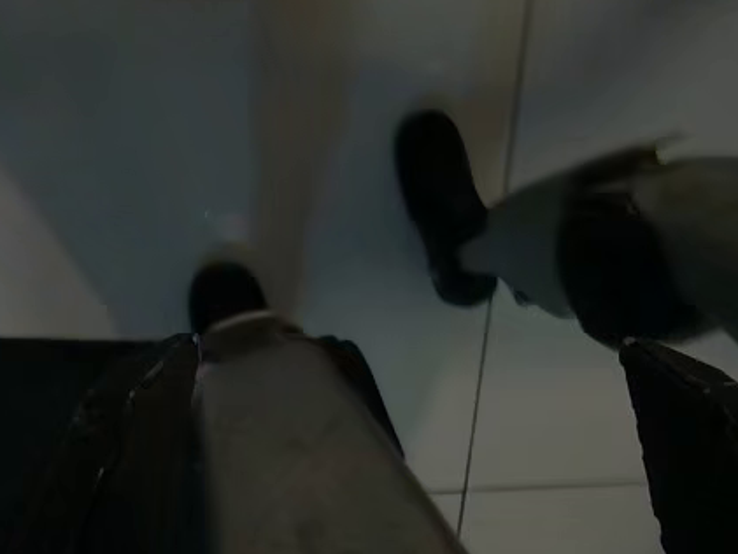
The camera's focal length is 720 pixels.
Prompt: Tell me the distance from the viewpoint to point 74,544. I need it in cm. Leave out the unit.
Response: 6.8

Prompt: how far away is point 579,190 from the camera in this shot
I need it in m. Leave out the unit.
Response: 0.366

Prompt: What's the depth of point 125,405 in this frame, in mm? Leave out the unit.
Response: 83

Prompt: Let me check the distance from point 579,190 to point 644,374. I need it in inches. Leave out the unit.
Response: 10.8

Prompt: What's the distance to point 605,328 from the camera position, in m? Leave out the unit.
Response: 0.333

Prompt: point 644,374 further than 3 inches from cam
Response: Yep.

